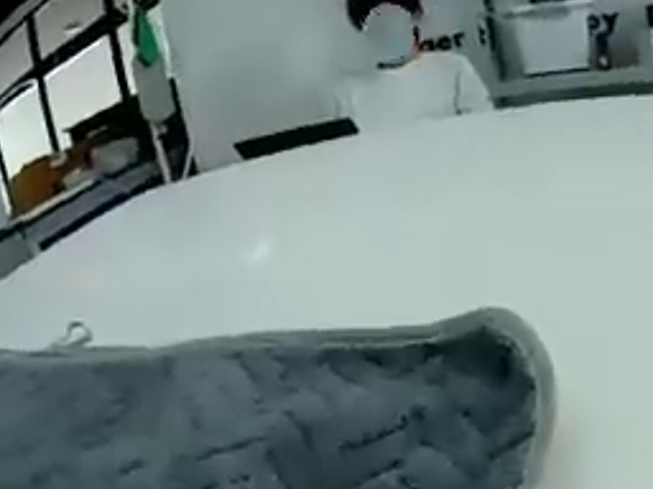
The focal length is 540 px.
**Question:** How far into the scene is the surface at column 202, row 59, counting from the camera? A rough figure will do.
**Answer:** 2.7 metres

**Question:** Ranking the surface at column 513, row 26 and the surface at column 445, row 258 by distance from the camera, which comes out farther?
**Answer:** the surface at column 513, row 26

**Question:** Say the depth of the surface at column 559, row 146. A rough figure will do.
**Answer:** 0.5 metres

